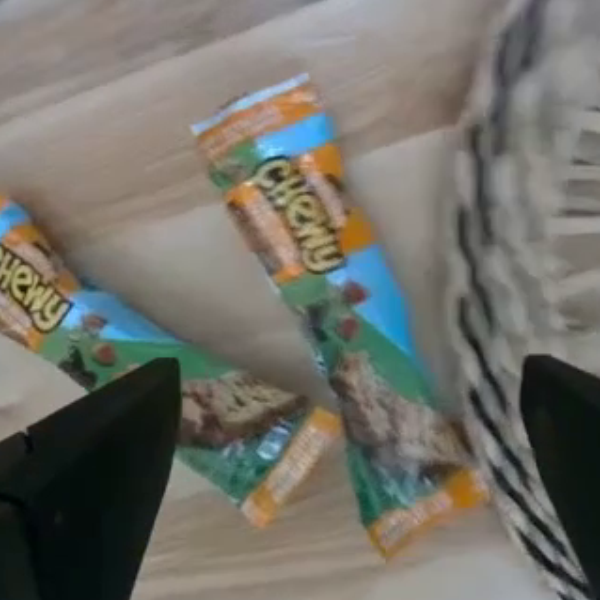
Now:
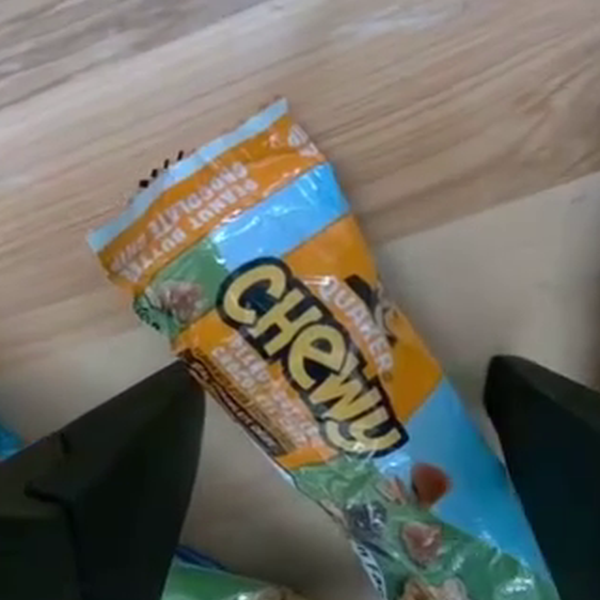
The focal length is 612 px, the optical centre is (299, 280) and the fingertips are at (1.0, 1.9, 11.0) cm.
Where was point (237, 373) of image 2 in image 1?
[258, 215]
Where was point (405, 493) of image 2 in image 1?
[340, 295]
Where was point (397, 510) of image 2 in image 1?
[335, 305]
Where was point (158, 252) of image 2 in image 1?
[225, 145]
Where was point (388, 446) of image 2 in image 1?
[334, 266]
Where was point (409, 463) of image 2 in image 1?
[345, 279]
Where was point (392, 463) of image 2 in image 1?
[336, 279]
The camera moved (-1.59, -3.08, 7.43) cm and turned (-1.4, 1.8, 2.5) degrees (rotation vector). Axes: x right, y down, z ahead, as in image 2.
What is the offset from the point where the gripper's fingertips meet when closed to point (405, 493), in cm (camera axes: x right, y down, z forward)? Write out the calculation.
Same point in image 1: (340, 295)
Lens distortion: small
Corrected for the turn = (340, 295) rotated by (1.4, -1.8, -2.5) degrees = (321, 279)
Shift in y = 279 − 493 = -214 px
Pixels from centre = 279 − 280 = -1 px
Depth = (focal length × move down − pixels from centre × move ahead) / shift = (612 × (-3.08) − (-1) × 7.43) / (-214) = (-1884.96 − (-7.43)) / (-214) = -1877.53 / (-214) = 8.8 cm
Right of the camera = (x − centre x) × depth / focal length = (405 − 299) × 8.8 / 612 = 1.5 cm
Down from the camera = (y − centre y) × depth / focal length = (493 − 280) × 8.8 / 612 = 3.1 cm
Offset = (right, down, depth) − fingertips = (1.5, 3.1, 8.8) − (1.0, 1.9, 11.0) = (0.5, 1.2, -2.2) cm
Is that point where the fingertips would close? yes
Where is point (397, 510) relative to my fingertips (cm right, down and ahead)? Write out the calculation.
Same point in image 1: (335, 305)
Lens distortion: small
Corrected for the turn = (335, 305) rotated by (1.4, -1.8, -2.5) degrees = (316, 289)
Shift in y = 289 − 510 = -221 px
Pixels from centre = 289 − 280 = 9 px
Depth = (focal length × move down − pixels from centre × move ahead) / shift = (612 × (-3.08) − 9 × 7.43) / (-221) = (-1884.96 − 66.87) / (-221) = -1951.83 / (-221) = 8.8 cm
Right of the camera = (x − centre x) × depth / focal length = (397 − 299) × 8.8 / 612 = 1.4 cm
Down from the camera = (y − centre y) × depth / focal length = (510 − 280) × 8.8 / 612 = 3.3 cm
Offset = (right, down, depth) − fingertips = (1.4, 3.3, 8.8) − (1.0, 1.9, 11.0) = (0.4, 1.4, -2.2) cm
Is that point where the fingertips would close? yes
